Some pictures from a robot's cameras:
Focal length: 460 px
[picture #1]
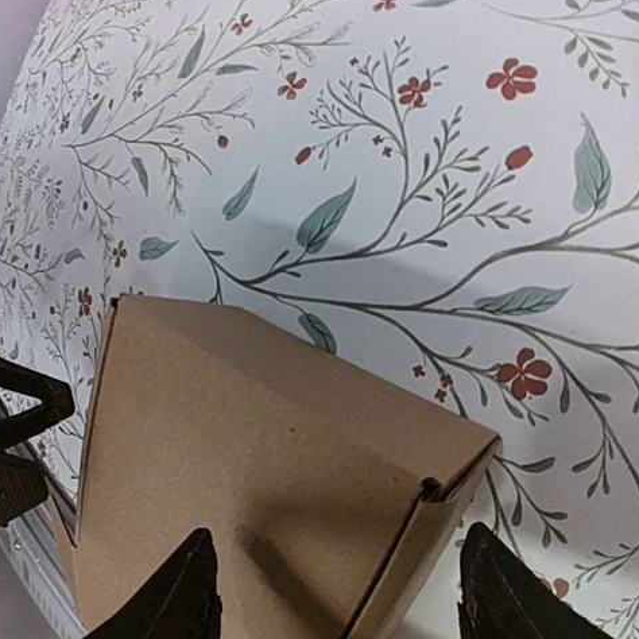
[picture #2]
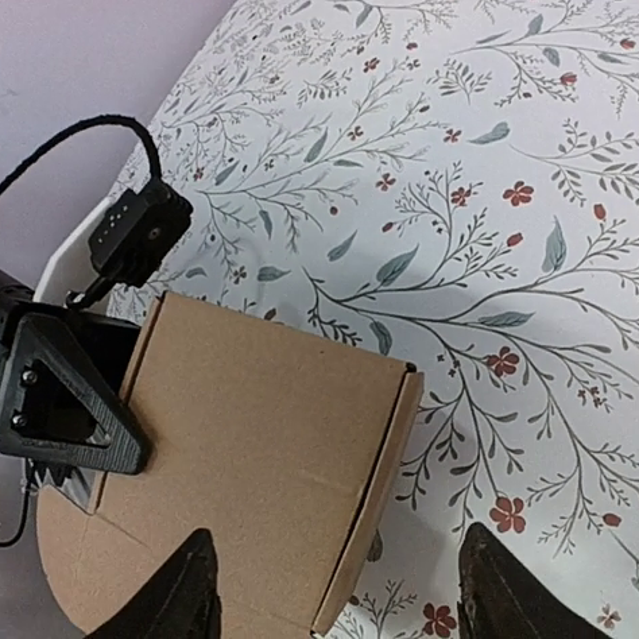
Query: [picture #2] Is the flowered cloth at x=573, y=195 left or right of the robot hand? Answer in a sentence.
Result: Compared with the jaws, the flowered cloth at x=573, y=195 is off to the right.
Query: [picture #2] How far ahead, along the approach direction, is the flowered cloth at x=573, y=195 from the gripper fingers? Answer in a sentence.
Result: The axial distance from the jaws to the flowered cloth at x=573, y=195 is 16.2 cm.
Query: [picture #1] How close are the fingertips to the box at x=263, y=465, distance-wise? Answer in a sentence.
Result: The separation between the fingertips and the box at x=263, y=465 measures 2.5 cm.
